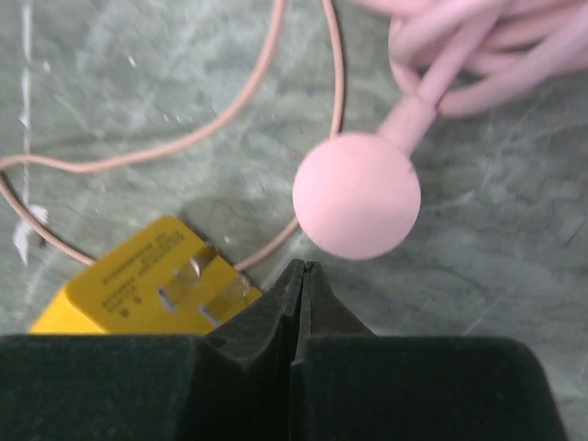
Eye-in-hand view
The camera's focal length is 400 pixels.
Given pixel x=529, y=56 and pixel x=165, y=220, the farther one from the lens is pixel x=165, y=220.
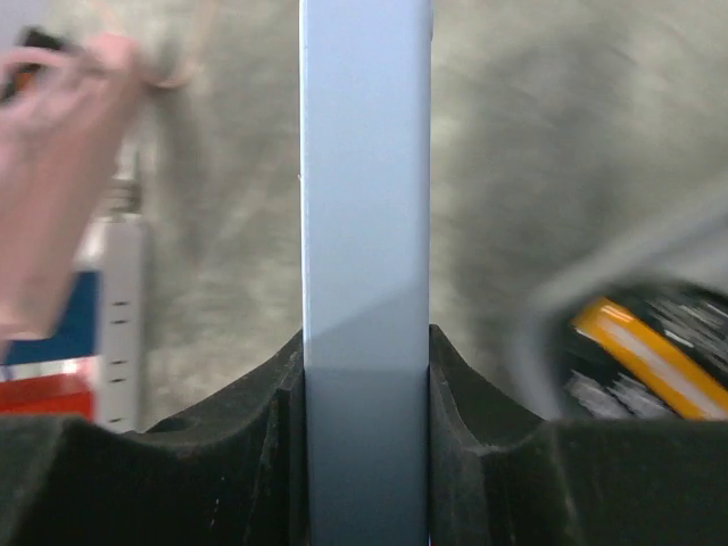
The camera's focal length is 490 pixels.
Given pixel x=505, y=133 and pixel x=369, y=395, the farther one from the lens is pixel x=505, y=133.
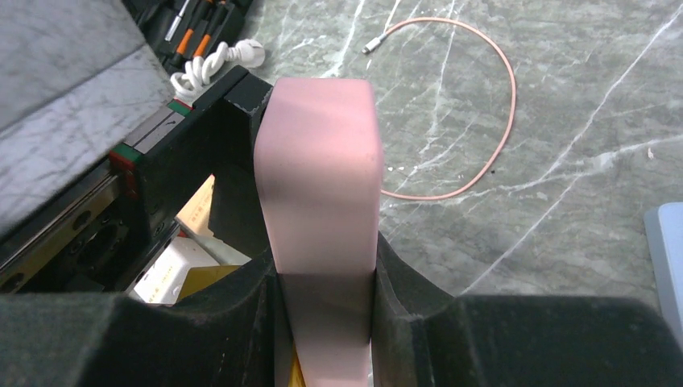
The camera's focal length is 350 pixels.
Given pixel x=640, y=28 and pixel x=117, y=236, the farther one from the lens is pixel x=640, y=28.
